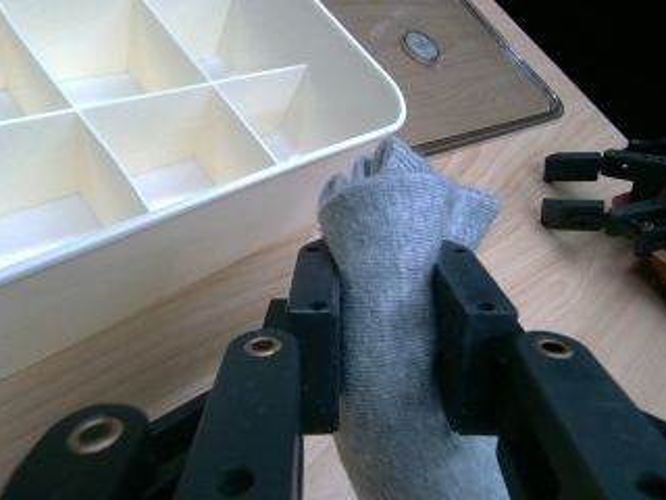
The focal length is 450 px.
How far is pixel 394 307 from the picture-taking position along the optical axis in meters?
0.09

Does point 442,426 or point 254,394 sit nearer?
point 254,394

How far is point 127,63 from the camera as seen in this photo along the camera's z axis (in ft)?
0.99

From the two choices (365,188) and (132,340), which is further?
(132,340)

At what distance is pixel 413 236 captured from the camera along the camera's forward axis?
94 millimetres

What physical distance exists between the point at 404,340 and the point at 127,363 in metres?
0.18

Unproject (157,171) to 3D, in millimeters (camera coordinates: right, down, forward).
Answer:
(-106, -47, 274)

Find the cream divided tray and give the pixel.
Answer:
[209,196]

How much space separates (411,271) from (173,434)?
0.173 feet

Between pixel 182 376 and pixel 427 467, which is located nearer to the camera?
pixel 427 467

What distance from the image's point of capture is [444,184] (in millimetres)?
104

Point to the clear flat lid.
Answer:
[477, 71]

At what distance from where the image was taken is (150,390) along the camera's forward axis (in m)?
0.22

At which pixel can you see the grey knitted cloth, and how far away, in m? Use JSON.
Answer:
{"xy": [396, 282], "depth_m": 0.092}

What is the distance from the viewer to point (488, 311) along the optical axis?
7.7 centimetres

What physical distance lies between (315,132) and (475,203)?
19.6 centimetres

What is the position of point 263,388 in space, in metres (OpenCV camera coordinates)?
(-0.010, 0.019, 0.063)

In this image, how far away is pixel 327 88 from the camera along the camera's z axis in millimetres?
280

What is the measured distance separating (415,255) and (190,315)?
183 millimetres

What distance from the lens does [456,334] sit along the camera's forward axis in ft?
0.27
